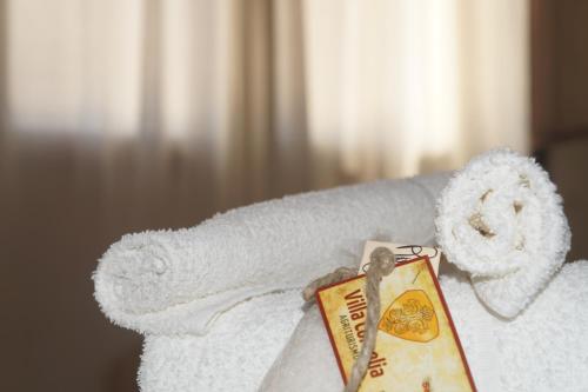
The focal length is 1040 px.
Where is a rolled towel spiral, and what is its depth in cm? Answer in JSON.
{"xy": [503, 228], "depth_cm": 52.1}
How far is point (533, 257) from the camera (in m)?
0.517
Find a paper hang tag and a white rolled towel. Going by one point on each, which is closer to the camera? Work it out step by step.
Paper hang tag: pixel (399, 333), depth ≈ 54.5 cm
White rolled towel: pixel (256, 252), depth ≈ 64.5 cm
Comparison: 54.5 < 64.5
Closer to the camera: paper hang tag
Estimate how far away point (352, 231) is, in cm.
75.1
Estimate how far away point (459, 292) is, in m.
0.570
